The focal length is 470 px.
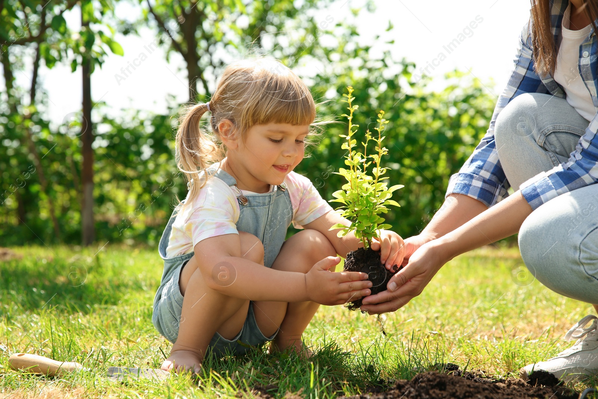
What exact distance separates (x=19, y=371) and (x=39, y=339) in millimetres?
428

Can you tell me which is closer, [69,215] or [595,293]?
[595,293]

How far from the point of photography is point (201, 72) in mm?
9547

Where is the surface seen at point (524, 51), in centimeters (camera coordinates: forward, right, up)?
(221, 106, 70)

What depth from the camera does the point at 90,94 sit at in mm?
6492

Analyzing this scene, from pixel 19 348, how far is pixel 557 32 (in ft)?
9.22

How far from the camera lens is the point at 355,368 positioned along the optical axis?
182 centimetres

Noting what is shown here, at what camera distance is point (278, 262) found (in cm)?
201

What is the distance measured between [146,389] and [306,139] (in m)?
1.35

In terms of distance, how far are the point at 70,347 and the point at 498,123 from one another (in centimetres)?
214

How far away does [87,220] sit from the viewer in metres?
6.79

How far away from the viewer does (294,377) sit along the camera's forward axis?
5.34 ft

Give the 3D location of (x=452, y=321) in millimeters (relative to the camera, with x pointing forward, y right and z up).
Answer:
(2633, 858, -683)

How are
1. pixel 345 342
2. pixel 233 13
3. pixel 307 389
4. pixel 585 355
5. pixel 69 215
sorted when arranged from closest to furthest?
1. pixel 307 389
2. pixel 585 355
3. pixel 345 342
4. pixel 69 215
5. pixel 233 13

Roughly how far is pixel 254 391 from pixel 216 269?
452mm

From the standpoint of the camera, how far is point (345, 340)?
7.51 feet

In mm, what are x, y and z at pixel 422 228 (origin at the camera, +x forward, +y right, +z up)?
(6027, 1581, -370)

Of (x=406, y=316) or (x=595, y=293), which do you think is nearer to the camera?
(x=595, y=293)

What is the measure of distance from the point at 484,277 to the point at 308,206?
2434 millimetres

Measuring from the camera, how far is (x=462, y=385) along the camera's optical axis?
143cm

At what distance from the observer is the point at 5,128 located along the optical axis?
7.15m

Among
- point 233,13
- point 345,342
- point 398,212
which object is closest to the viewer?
point 345,342

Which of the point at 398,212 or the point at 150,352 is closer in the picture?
the point at 150,352
